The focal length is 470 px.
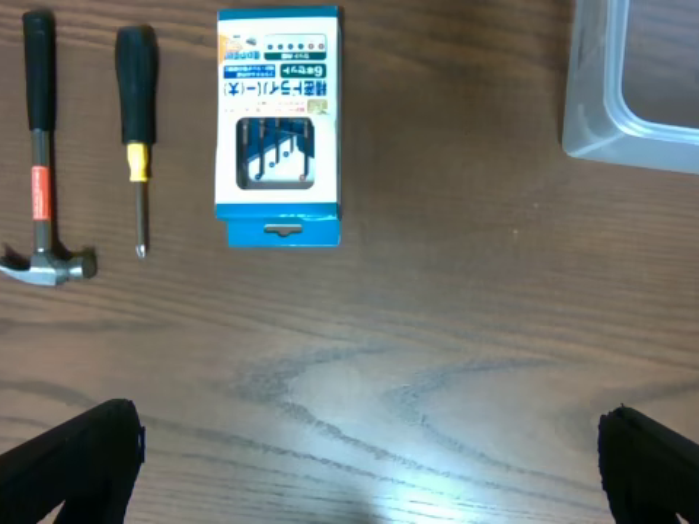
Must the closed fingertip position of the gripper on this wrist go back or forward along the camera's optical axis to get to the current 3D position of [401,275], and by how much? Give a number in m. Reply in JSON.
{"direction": "forward", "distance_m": 0.213}

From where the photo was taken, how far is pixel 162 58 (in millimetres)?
327

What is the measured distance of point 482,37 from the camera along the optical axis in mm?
305

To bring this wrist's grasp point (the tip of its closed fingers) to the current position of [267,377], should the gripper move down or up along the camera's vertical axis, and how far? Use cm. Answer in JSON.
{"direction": "down", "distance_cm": 4.3}

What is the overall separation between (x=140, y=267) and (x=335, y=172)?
5.86 inches

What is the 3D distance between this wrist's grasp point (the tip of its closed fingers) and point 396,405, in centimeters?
22.2

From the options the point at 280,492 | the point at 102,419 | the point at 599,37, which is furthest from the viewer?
the point at 280,492

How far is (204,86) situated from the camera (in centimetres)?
32.3

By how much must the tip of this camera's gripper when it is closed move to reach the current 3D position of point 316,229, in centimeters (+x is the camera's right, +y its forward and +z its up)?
(-2.4, 21.1, 5.5)

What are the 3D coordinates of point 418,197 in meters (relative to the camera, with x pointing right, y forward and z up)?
(0.046, 0.308, 0.042)

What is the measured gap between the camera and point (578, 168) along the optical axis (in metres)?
0.297

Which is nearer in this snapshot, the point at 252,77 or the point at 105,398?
the point at 252,77

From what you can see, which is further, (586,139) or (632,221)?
(632,221)

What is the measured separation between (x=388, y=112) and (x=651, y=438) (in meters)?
0.268

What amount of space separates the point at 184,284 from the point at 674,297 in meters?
0.320

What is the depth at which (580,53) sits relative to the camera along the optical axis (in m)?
0.267

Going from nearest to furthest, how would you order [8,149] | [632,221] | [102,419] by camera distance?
[102,419] < [632,221] < [8,149]

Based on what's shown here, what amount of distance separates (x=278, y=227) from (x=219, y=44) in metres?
0.120

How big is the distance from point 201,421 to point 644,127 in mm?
306

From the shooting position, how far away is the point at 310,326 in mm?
313

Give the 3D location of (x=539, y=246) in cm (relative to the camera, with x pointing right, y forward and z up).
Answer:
(12.3, 29.9, 1.0)

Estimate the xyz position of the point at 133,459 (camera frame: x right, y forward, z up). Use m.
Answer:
(-0.044, 0.097, -0.040)

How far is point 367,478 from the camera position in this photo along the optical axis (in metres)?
0.308

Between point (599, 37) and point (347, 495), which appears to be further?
point (347, 495)

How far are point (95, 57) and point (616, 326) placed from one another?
0.393 meters

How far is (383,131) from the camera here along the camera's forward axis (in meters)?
0.311

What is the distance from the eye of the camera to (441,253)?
30.6 cm
